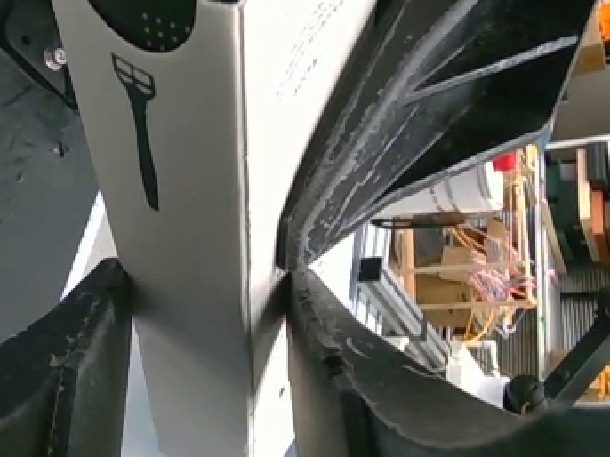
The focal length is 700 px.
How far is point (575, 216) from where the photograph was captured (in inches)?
163.09

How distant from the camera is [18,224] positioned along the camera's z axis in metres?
0.364

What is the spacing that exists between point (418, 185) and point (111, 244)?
0.318 m

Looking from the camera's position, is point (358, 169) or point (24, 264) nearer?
point (358, 169)

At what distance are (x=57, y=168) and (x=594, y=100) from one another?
4.488 meters

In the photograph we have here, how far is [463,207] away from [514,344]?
3.342 metres

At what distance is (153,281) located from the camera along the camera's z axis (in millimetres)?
129

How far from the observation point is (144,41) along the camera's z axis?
0.273 ft

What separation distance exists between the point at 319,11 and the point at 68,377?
2.40 inches

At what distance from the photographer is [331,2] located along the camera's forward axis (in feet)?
0.339

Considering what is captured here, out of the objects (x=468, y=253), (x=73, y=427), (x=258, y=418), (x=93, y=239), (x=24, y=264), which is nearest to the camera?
(x=73, y=427)

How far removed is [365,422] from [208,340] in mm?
64

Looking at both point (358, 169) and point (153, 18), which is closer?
point (153, 18)

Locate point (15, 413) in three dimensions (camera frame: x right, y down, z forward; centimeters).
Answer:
(-2.8, 1.8, 6.6)

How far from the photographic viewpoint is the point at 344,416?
8.6 centimetres

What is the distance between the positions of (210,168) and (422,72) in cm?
5.2

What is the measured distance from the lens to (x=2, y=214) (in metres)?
0.355

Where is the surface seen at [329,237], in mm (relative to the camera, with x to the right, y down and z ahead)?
(4, 2, 132)

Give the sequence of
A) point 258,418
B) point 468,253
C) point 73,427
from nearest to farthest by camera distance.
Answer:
1. point 73,427
2. point 258,418
3. point 468,253

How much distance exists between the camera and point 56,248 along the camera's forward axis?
387mm

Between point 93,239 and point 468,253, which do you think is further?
point 468,253

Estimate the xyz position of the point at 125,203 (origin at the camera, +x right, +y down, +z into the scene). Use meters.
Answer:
(-0.030, -0.004, 0.114)

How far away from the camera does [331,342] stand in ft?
0.336
